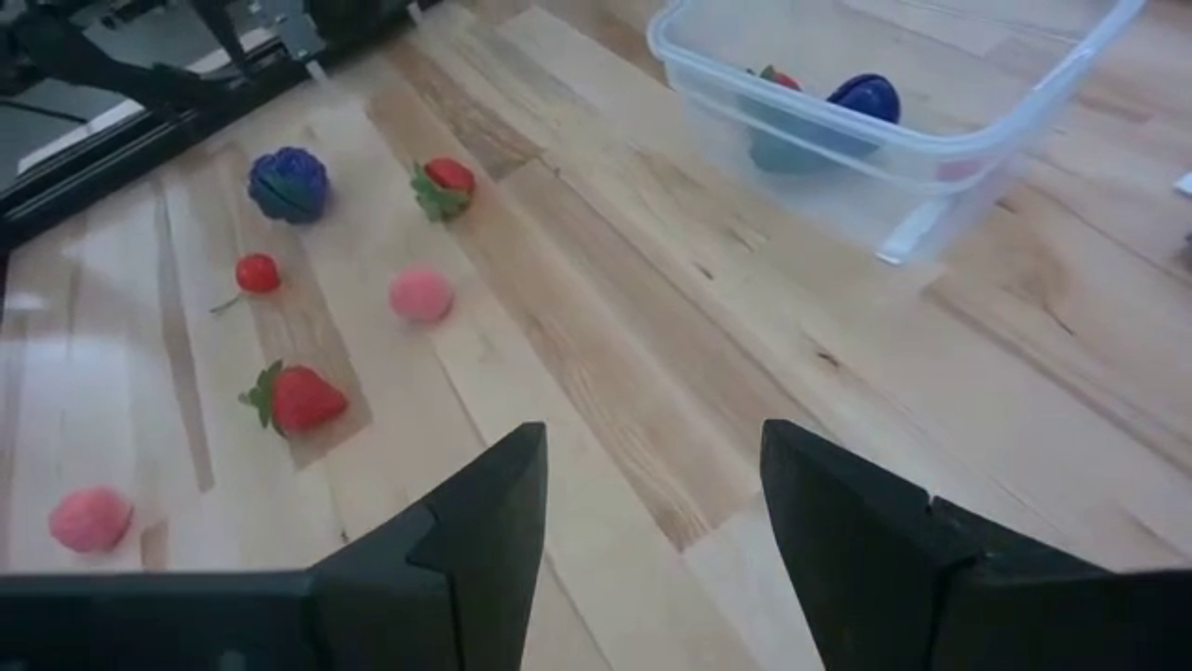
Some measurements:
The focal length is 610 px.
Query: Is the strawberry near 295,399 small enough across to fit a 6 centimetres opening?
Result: Yes
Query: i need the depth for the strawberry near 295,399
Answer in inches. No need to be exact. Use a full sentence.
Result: The strawberry near 295,399 has a depth from the camera of 12 inches.
